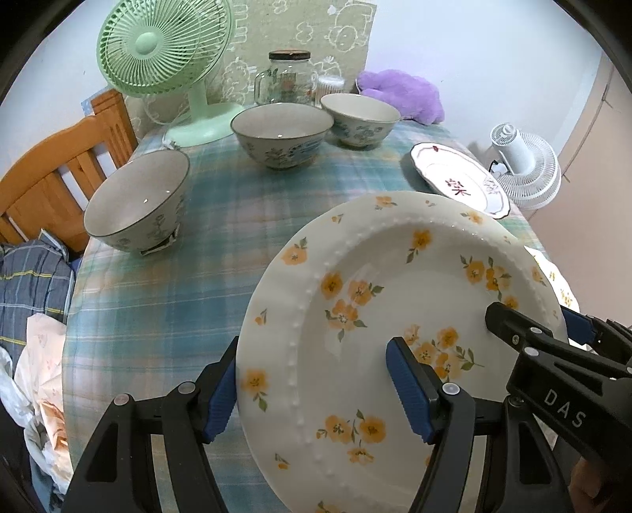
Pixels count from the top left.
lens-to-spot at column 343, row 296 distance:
11.9 centimetres
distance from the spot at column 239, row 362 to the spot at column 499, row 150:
75.7 centimetres
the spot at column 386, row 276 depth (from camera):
13.1 centimetres
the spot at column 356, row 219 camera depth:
12.4 centimetres
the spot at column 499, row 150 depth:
46.5 centimetres
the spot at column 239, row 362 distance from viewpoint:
9.1 centimetres
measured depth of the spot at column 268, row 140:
22.0 centimetres
